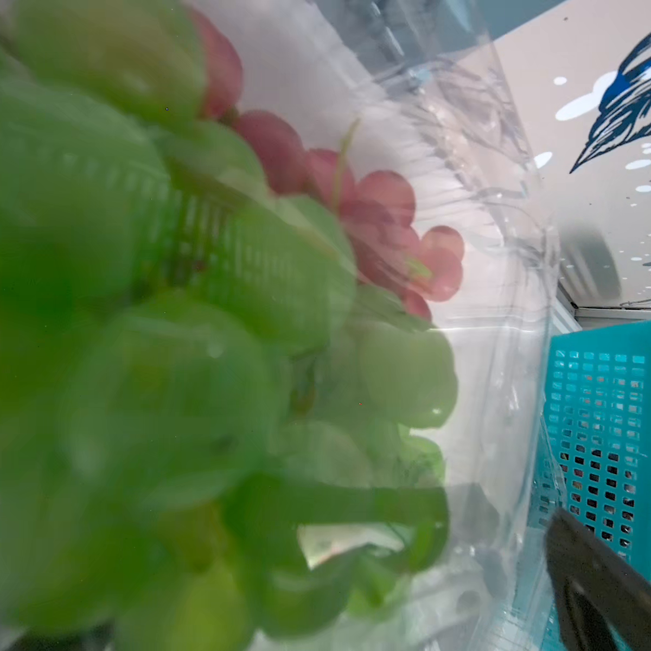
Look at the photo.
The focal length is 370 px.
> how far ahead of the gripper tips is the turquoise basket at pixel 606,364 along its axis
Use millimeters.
234 mm
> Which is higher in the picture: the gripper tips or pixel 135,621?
the gripper tips
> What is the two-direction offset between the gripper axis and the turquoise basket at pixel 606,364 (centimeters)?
right by 23.4 cm and down by 10.9 cm
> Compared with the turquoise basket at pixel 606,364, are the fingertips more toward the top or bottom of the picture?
bottom
